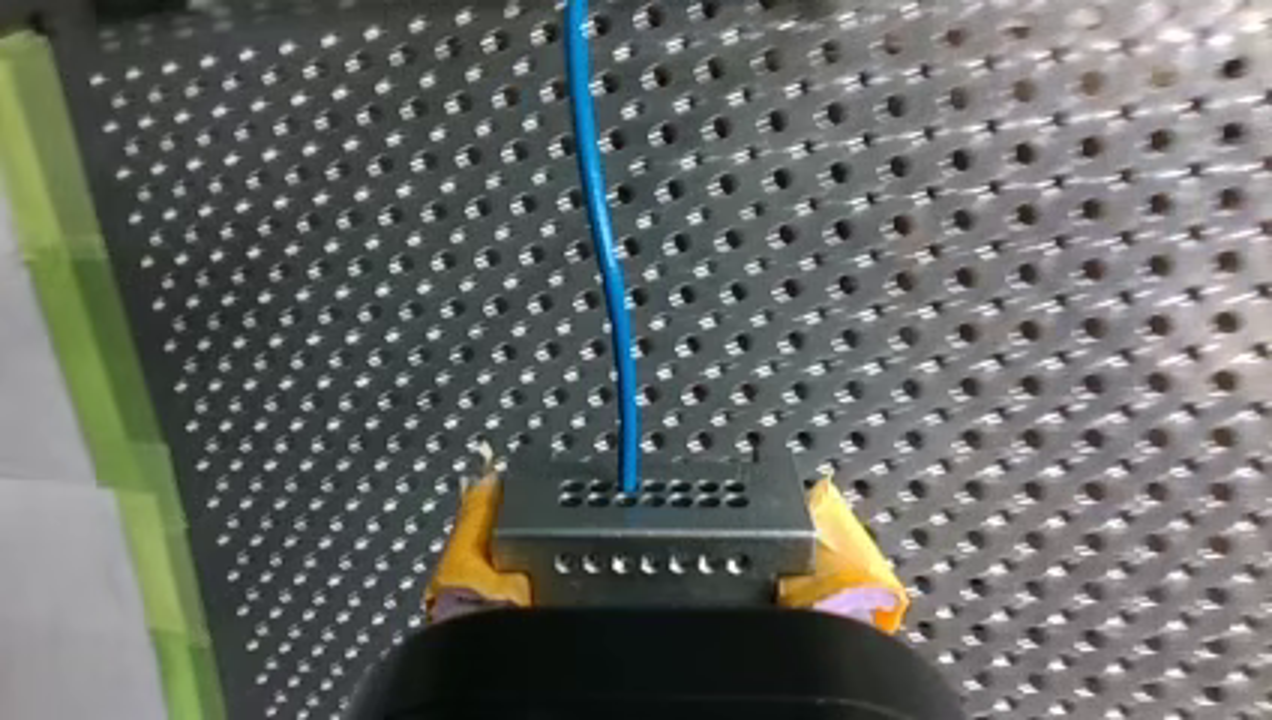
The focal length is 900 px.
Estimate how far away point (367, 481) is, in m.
0.418
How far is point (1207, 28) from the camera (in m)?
0.274
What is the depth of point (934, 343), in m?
0.324
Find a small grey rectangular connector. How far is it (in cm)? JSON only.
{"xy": [694, 541], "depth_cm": 12.4}
